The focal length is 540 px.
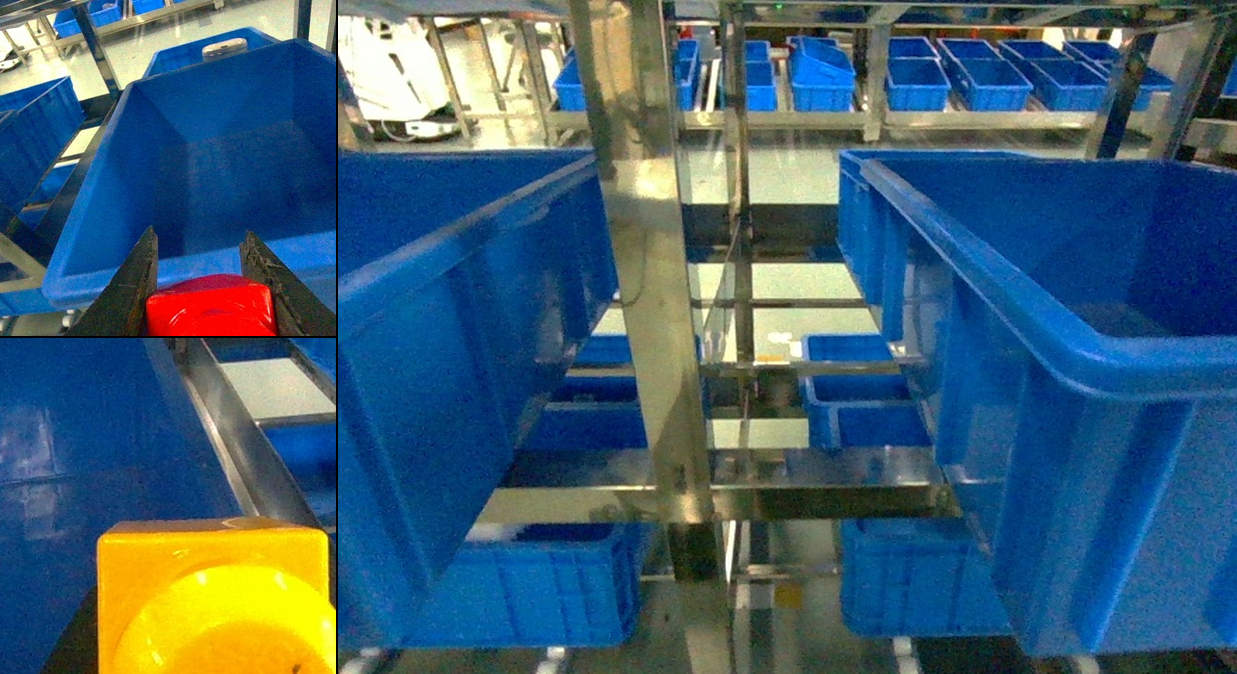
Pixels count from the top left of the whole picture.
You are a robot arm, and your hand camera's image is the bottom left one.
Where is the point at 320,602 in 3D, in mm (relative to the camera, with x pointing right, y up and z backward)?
(18, -11, -65)

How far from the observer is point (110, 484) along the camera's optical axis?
1.847 ft

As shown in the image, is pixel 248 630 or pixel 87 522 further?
pixel 87 522

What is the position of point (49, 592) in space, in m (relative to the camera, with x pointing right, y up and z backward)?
(-0.103, -0.075, -0.463)

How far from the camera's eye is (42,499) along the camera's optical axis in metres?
0.547

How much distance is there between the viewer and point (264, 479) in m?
0.656

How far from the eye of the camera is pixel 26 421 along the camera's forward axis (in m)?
0.536

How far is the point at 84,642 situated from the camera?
75 millimetres

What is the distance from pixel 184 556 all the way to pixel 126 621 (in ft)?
0.037

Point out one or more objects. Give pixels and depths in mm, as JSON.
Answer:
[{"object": "orange-yellow block", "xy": [218, 669], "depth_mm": 60}]

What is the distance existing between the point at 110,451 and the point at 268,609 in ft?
1.703

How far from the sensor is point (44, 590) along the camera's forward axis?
46.6 cm

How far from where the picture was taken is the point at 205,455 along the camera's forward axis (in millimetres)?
323

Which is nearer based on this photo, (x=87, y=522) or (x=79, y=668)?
(x=79, y=668)

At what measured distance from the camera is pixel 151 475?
0.486 m

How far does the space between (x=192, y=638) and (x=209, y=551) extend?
1.3 cm

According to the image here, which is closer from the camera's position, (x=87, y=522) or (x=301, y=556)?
(x=301, y=556)

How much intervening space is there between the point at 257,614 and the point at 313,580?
0.049 feet
